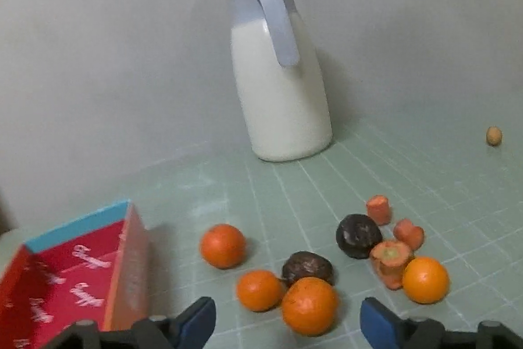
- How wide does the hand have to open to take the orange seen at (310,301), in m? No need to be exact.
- Close to 0.03 metres.
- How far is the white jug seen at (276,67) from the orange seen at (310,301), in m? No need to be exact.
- I'd say 0.33 metres.
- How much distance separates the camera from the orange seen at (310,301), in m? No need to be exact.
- Close to 0.20 metres.
